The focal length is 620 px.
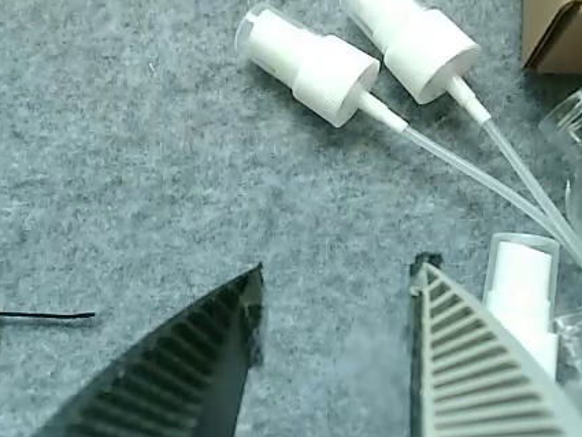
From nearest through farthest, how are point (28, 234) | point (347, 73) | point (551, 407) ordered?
1. point (551, 407)
2. point (347, 73)
3. point (28, 234)

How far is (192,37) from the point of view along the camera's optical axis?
205 mm

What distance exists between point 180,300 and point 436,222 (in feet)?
0.269

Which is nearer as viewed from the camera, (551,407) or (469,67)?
(551,407)

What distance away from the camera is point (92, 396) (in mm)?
94

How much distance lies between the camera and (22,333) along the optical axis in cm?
19.6

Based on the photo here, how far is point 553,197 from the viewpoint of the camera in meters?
0.185

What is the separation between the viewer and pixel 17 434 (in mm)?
192

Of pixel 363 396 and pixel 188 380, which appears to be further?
pixel 363 396

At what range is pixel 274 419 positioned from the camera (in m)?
0.184

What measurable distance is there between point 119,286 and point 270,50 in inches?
3.44

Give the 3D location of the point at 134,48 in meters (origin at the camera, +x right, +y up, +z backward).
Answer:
(-0.053, 0.058, -0.207)

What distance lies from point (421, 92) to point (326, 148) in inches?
1.33

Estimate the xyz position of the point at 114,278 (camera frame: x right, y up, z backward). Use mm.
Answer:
(-56, -19, -196)

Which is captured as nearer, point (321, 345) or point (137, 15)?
point (321, 345)

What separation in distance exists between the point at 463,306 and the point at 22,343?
0.466 ft

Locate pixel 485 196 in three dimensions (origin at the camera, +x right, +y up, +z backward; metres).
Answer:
(0.058, 0.007, -0.187)

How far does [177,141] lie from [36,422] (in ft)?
0.319

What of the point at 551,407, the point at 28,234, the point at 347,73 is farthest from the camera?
the point at 28,234

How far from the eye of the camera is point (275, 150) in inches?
7.72

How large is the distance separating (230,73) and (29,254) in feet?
0.289

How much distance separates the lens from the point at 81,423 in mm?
88

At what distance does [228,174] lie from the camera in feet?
0.645
